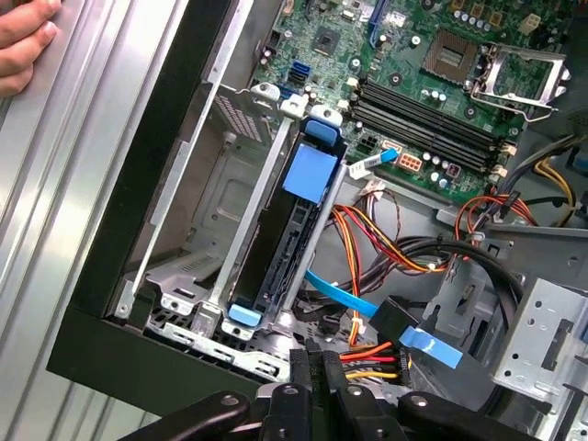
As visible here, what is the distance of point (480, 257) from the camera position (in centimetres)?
27.0

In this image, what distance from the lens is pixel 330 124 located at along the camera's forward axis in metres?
0.190

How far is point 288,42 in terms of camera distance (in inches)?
12.88

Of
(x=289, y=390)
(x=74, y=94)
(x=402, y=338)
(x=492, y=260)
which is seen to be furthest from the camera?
(x=74, y=94)

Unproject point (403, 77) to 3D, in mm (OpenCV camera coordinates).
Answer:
(100, -135, 330)

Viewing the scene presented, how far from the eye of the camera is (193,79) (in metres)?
0.174

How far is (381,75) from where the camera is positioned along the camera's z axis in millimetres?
330

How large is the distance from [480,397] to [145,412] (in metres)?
0.306

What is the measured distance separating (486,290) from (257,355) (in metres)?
0.257

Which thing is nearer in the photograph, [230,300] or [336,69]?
[230,300]

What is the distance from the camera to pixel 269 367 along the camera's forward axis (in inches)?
7.27

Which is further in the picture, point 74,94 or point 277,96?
point 74,94

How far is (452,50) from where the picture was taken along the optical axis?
1.077 feet

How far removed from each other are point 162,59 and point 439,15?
26.2 centimetres

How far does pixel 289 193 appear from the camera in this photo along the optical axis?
0.195 m

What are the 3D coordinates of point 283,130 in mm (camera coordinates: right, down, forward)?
(-6, -51, 195)

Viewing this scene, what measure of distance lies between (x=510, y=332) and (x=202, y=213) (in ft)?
0.863

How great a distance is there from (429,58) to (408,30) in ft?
0.104

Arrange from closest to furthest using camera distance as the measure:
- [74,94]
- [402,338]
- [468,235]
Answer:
[402,338], [468,235], [74,94]

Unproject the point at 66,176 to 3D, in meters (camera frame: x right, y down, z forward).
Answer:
(-0.221, -0.047, 0.350)

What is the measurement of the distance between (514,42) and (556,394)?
29.7 cm

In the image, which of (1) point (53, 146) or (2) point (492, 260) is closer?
(2) point (492, 260)

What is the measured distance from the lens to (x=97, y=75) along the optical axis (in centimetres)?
34.6
